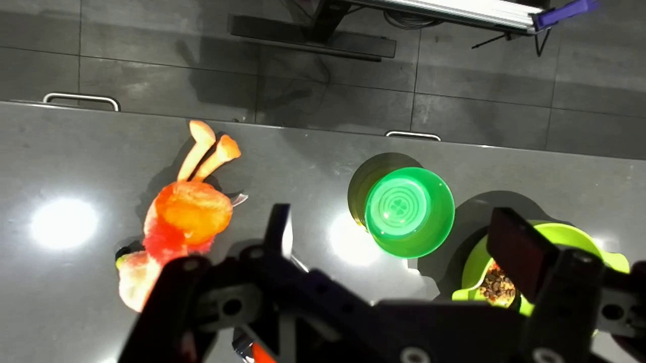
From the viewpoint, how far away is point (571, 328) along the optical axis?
0.078 meters

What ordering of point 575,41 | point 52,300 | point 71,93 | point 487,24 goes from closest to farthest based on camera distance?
1. point 52,300
2. point 487,24
3. point 71,93
4. point 575,41

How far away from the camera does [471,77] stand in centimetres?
139.4

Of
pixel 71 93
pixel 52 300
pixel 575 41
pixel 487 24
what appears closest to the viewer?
pixel 52 300

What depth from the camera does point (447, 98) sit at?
138.6 cm

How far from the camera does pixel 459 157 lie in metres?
0.523

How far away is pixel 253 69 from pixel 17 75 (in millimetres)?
716

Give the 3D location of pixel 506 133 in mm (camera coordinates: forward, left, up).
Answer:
(1441, -713, 189)

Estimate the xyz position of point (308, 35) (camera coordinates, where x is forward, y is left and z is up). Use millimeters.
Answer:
(1249, 52, 494)

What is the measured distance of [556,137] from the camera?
1.475 meters

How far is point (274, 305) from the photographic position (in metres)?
0.098

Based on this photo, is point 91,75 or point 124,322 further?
point 91,75

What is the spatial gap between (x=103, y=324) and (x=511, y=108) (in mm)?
1468

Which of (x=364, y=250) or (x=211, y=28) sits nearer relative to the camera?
(x=364, y=250)

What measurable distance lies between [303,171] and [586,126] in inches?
58.64

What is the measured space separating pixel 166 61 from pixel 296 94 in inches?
17.04

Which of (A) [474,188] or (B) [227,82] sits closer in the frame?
(A) [474,188]

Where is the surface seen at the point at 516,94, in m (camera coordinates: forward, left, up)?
(1.431, -0.745, 0.338)

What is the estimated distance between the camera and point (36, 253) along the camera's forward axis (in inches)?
17.98

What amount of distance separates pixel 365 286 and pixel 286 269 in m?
0.440

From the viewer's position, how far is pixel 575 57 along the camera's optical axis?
1.452 metres

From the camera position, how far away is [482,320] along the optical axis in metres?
0.090

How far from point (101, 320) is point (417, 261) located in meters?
0.427
